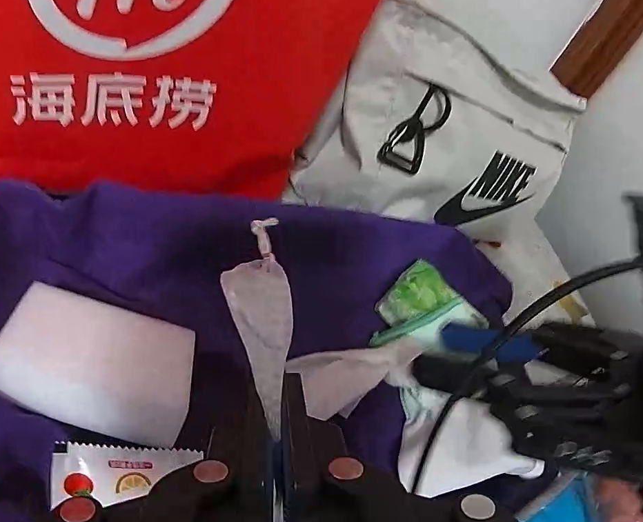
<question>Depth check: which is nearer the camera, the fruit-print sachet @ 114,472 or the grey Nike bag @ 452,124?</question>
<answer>The fruit-print sachet</answer>
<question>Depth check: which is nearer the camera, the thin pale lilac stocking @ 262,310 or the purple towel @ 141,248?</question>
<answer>The thin pale lilac stocking</answer>
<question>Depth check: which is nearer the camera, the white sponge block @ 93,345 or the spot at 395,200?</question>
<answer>The white sponge block @ 93,345</answer>
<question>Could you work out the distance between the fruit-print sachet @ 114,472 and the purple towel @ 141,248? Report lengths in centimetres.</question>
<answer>11.7 centimetres</answer>
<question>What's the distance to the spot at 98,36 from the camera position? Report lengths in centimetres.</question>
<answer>13.7 centimetres</answer>
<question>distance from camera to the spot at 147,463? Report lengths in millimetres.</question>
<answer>144 millimetres</answer>
